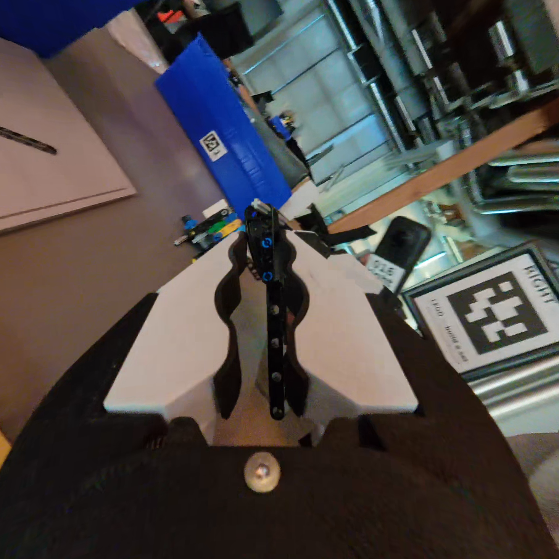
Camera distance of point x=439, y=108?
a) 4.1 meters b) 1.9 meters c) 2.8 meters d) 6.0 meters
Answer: a
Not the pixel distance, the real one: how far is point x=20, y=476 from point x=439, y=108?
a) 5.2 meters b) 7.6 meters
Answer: a
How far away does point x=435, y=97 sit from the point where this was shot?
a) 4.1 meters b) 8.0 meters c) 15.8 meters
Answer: a
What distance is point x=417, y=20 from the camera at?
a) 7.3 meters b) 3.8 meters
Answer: b
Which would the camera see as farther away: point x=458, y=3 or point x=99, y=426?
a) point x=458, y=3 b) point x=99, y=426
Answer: a
